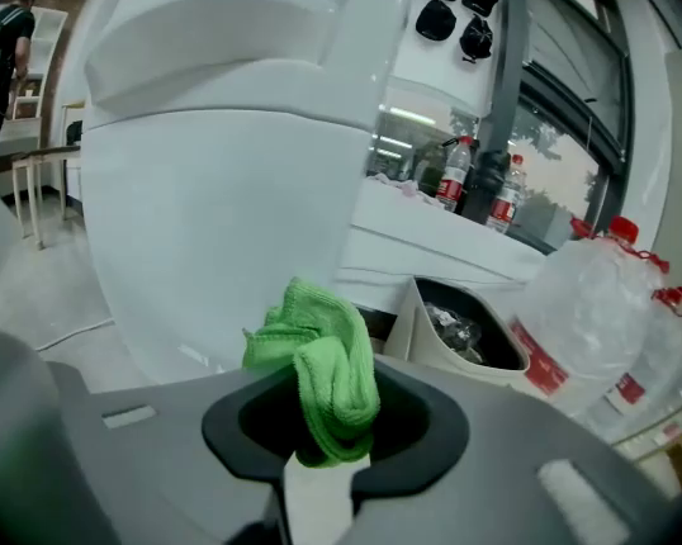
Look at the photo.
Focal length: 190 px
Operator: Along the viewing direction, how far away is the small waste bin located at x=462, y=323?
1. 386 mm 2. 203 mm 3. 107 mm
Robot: 1
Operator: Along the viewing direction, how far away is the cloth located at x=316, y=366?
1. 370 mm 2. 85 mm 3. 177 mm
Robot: 2
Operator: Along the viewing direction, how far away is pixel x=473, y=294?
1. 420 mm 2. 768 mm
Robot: 1
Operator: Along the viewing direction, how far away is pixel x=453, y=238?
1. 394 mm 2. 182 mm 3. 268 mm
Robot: 1
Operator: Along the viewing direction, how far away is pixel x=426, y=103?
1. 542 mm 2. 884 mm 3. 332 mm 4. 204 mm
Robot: 1
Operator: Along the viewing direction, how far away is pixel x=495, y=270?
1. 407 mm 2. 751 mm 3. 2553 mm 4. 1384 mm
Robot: 1
